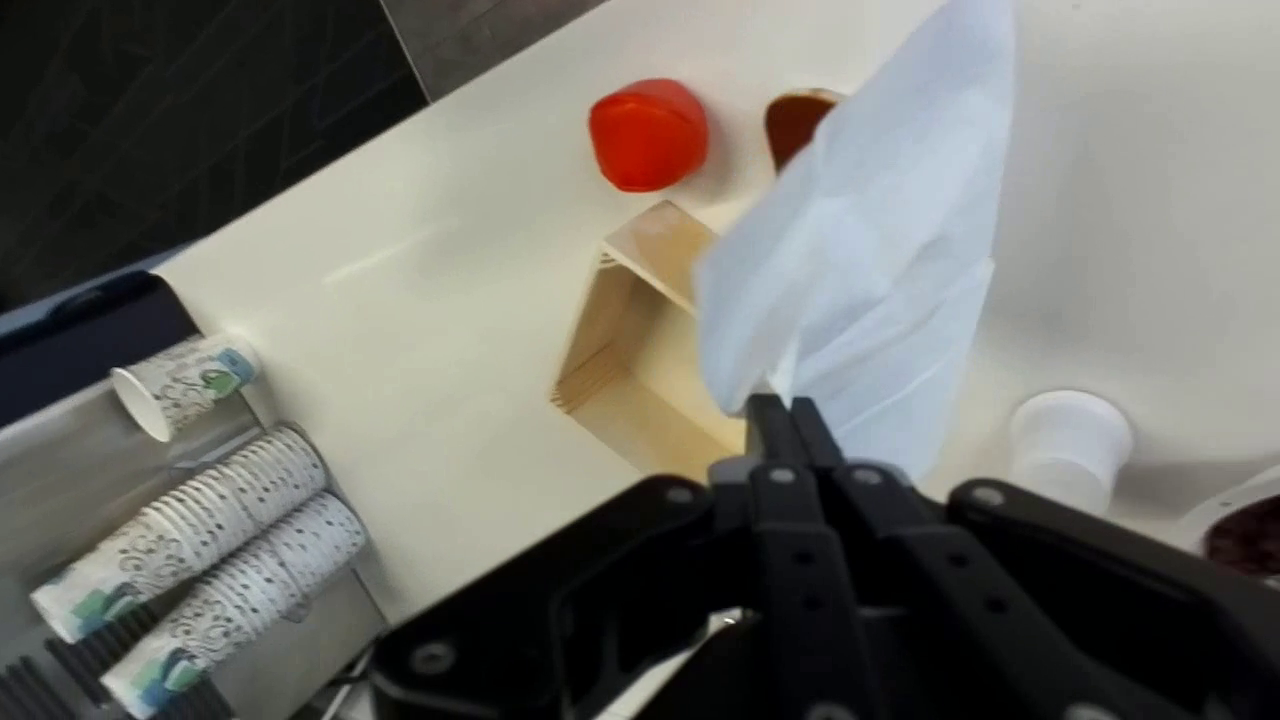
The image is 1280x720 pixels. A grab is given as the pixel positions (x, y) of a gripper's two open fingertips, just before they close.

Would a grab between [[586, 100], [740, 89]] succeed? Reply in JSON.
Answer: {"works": true}

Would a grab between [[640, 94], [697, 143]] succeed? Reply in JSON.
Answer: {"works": false, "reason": "too_narrow"}

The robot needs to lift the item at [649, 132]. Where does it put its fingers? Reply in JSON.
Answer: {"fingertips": [[629, 59], [695, 194]]}

